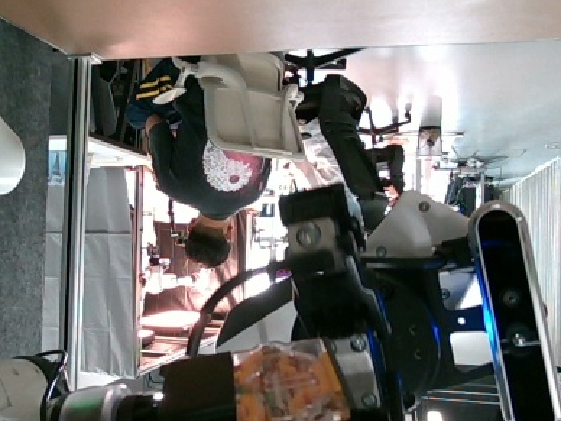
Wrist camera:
Depth comparison of point (509, 291) and point (44, 407): the farther is point (44, 407).
Between point (16, 122) and point (216, 379), the one that lies farther from the camera is point (16, 122).
Measured from the camera, point (64, 81) sits behind point (534, 0) by three hundred eighty-eight millimetres.
From the viewpoint of this photo, point (297, 35) is one thousand two hundred fifty-three millimetres away.
Between point (44, 407) and point (297, 35), the distance is nine hundred fifty-five millimetres.
